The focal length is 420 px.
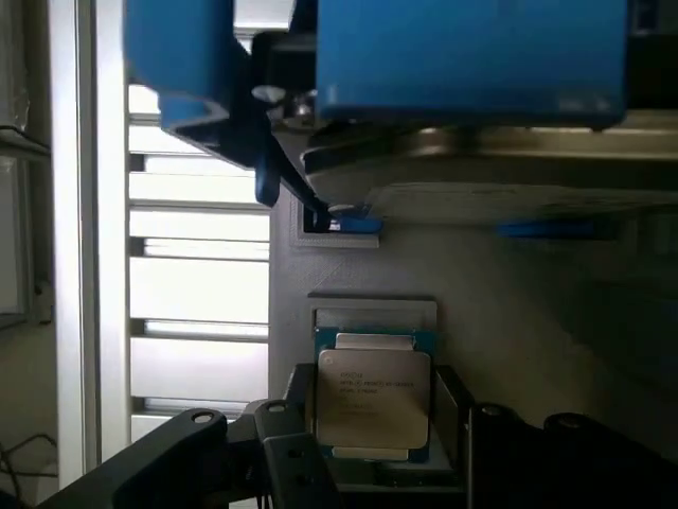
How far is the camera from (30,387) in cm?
106.7

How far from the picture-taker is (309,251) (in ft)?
0.622

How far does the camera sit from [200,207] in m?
0.198

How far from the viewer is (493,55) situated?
0.034 metres

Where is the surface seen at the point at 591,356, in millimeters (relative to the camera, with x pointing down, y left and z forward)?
(44, -116, 189)

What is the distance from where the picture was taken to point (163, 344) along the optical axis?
0.203 metres

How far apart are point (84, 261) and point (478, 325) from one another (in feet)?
0.622

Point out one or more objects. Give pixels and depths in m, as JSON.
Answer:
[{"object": "cpu", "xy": [373, 398], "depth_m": 0.142}]

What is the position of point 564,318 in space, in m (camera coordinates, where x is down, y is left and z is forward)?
(0.027, -0.103, 0.188)

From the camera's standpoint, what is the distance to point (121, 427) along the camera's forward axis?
0.206m

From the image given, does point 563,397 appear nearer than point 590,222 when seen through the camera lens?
No

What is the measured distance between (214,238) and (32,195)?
1023 mm

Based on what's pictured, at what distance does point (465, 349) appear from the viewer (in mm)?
191

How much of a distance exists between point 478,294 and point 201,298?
13.0 centimetres

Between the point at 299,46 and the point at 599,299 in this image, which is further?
the point at 599,299

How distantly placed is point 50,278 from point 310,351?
1093mm

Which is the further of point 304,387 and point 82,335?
point 82,335

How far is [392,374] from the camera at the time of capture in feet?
0.467
